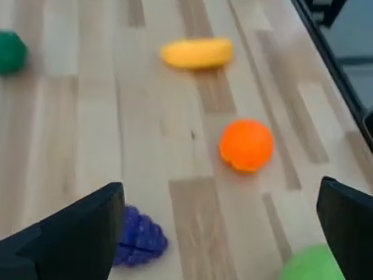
**Can you tell how far the grapes @ <139, 238> is from the camera (centimeters)? Reply in plain English.**
Around 24.7 cm.

**Please give distance of the grapes @ <139, 238> from point <35, 164>. Measure in centimeters. Reply in plain English.**
Somewhere around 13.9 cm.

**What is the Euclidean distance between point <119, 207> and point <196, 25> (centimeters)? Reply in plain English.**
Roughly 39.3 cm.

**Give me the direct distance from point <183, 85> to point <128, 137>. Measure in centimeters. Reply in plain English.**
9.6 cm or so.

**Please report the distance between the lens and point <183, 85>. Measure in centimeters. Reply in plain English.**
About 38.5 cm from the camera.

**Point <119, 207> farther than point <40, 232> by (centimeters)? Reply in plain English.**
Point <119, 207> is 3.1 cm farther back.

**Depth-wise, point <171, 66> or point <35, 164>: which comes first? Reply in plain English.**
Point <35, 164> is nearer.

**What's the depth to point <128, 137> (centimeters)? Reply in plain English.**
It's 33.9 cm away.

